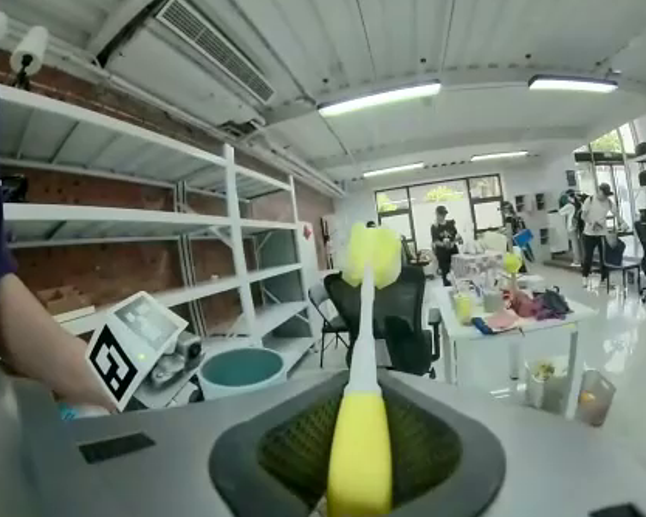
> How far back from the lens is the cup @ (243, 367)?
241 millimetres
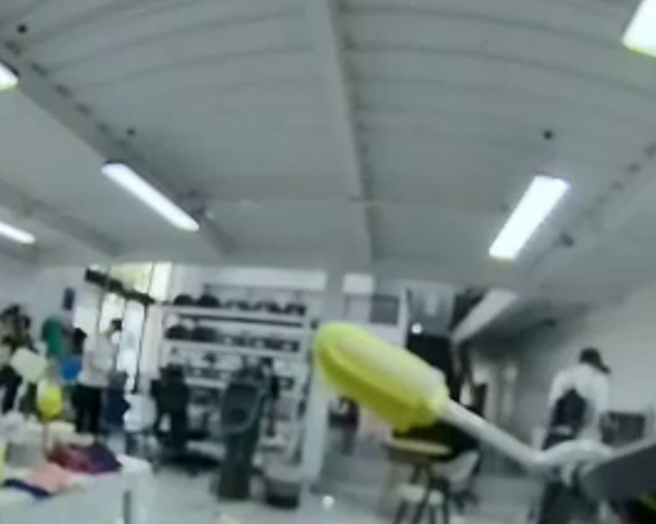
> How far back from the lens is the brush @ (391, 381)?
207 millimetres
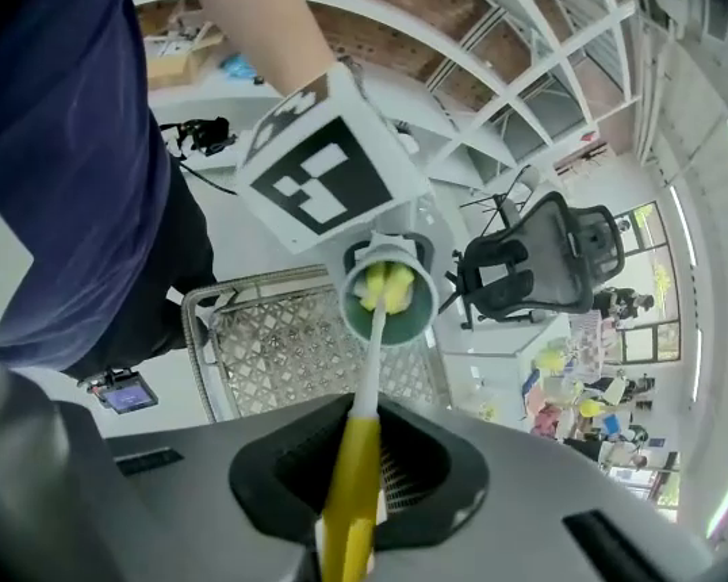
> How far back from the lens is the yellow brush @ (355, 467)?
64 millimetres
